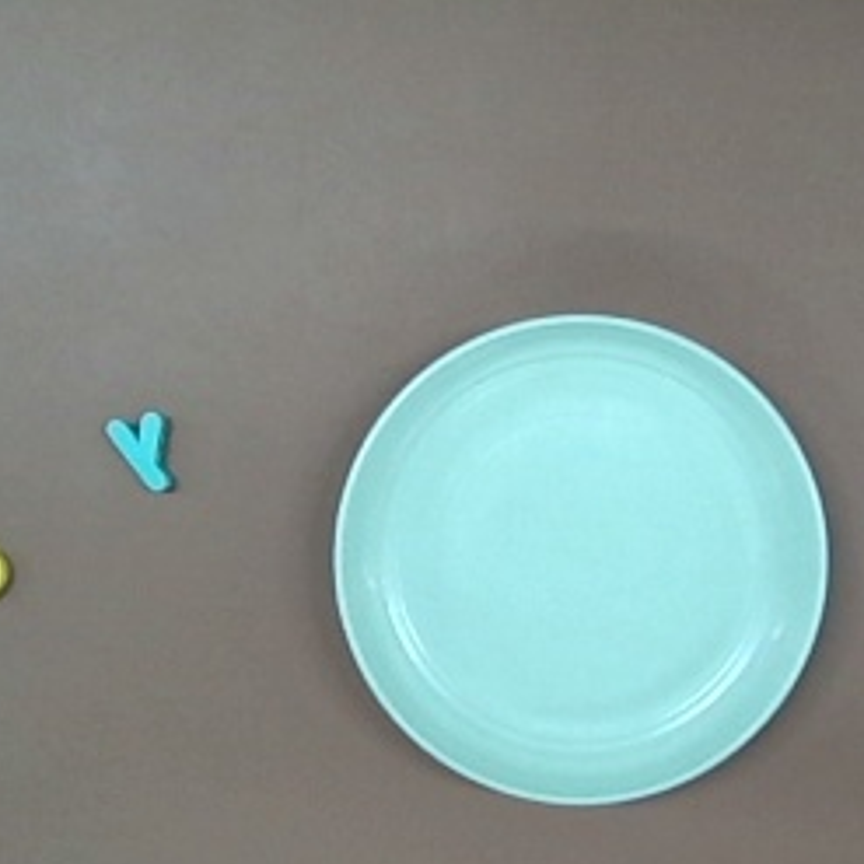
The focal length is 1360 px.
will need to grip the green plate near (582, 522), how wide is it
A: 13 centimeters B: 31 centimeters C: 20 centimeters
C

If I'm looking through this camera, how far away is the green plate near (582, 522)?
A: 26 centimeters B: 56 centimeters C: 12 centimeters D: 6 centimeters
B

